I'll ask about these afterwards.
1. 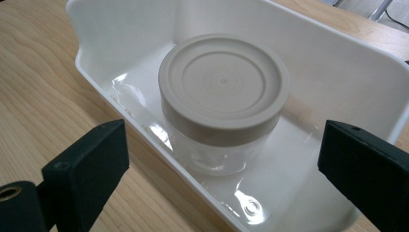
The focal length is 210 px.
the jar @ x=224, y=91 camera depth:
126 millimetres
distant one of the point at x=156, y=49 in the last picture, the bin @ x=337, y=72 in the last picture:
the point at x=156, y=49 in the last picture
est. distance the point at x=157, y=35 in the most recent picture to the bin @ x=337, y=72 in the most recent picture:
193 millimetres
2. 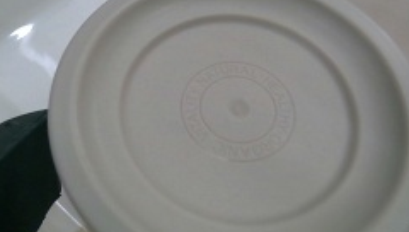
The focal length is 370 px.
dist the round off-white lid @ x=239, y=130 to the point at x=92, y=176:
31 millimetres
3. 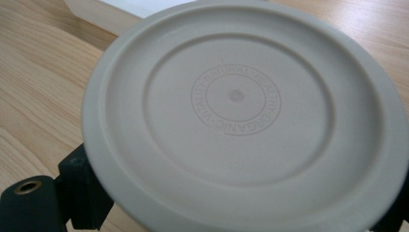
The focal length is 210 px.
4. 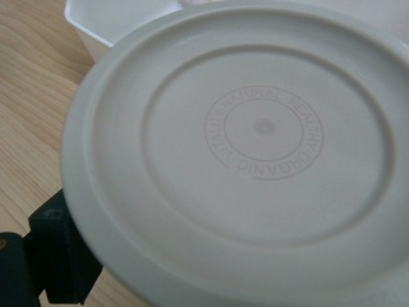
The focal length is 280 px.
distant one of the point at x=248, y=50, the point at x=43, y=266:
the point at x=248, y=50
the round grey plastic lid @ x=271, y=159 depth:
75 millimetres
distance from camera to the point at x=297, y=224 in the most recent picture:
64 millimetres
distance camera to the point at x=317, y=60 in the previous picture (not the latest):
87 millimetres
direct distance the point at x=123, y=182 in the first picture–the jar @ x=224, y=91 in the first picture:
119 millimetres
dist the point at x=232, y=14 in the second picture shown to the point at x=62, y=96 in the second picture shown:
46 millimetres
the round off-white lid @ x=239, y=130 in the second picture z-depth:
79 millimetres
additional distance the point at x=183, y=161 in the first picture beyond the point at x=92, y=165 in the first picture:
112 millimetres
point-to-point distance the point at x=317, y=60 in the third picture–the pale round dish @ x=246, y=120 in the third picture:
41 millimetres
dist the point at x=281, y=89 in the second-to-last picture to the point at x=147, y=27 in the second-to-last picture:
62 millimetres
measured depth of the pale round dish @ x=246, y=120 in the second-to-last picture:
77 millimetres
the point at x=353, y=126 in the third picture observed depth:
71 millimetres
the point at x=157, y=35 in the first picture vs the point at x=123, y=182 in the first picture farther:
the point at x=157, y=35 in the first picture
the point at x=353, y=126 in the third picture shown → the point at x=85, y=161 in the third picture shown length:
89 millimetres
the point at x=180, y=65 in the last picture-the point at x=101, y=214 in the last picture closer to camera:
the point at x=101, y=214 in the last picture
